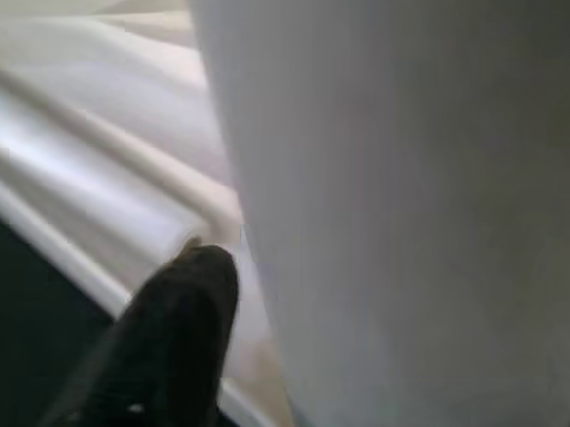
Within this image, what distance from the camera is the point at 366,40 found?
0.162 ft

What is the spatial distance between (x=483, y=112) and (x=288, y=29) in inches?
0.85

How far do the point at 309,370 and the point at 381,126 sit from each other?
35 mm

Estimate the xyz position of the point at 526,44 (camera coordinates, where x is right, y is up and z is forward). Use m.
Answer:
(0.023, 0.016, 0.045)

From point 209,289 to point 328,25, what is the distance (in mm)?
44

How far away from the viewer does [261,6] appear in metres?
0.046

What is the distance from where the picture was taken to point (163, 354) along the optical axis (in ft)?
0.212

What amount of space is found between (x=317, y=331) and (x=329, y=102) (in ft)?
0.093

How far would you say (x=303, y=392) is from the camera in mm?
71

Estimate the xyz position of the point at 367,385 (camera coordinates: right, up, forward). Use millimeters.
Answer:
(10, -21, 60)

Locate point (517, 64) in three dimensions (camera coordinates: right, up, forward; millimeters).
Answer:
(23, 15, 46)

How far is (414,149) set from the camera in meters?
0.052

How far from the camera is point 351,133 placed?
5.4cm

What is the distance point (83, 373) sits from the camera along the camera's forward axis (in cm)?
6.3

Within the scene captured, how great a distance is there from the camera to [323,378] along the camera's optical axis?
2.55 inches

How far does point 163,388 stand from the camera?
0.063 m
